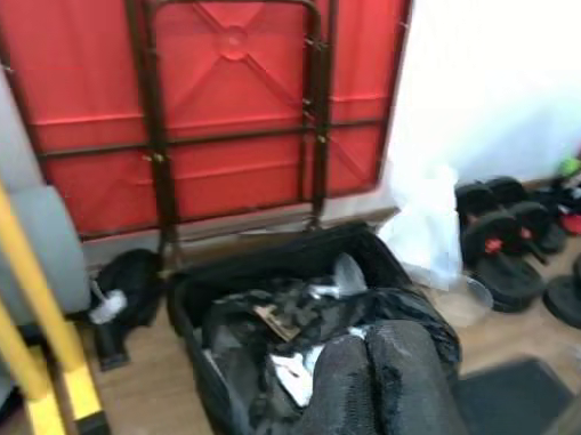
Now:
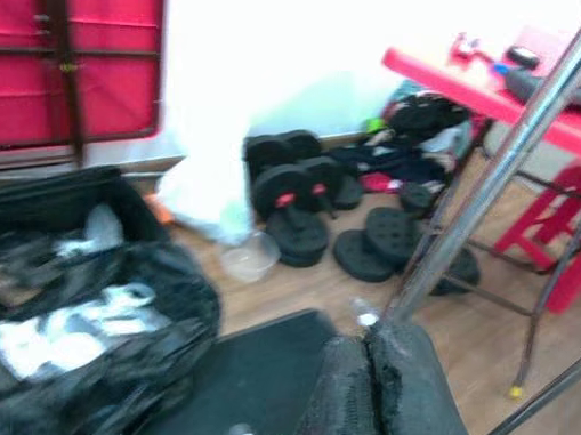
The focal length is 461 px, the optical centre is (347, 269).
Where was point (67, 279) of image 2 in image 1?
[324, 319]
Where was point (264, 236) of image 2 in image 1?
[475, 282]
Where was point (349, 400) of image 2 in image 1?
on the gripper
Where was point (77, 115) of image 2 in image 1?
[322, 178]
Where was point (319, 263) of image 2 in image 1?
[528, 309]
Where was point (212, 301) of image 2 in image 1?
[452, 344]
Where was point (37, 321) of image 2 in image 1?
[303, 354]
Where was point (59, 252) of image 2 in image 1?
[315, 296]
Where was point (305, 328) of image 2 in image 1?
[525, 375]
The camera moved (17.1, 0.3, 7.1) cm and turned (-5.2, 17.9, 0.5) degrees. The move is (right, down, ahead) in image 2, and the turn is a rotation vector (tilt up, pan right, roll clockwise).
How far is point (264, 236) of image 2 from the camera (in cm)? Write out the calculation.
Match in image 1: (475, 282)
Lens distortion: small
Corrected for the turn = (475, 282) rotated by (5.2, -17.9, -0.5) degrees = (328, 240)
Disparity in x = 328 − 264 = 64 px
Pixels from centre = 328 − 347 = -19 px
Depth = (focal length × move right − pixels from centre × move ahead) / disparity = (461 × 17.1 − (-19) × 7.1) / 64 = (7883.1 − (-134.9)) / 64 = 8018 / 64 = 125.3 cm
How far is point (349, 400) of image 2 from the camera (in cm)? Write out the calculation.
Match in image 1: it moves with the camera, so can't triangulate
Depth by eye ≈ 7.1 cm
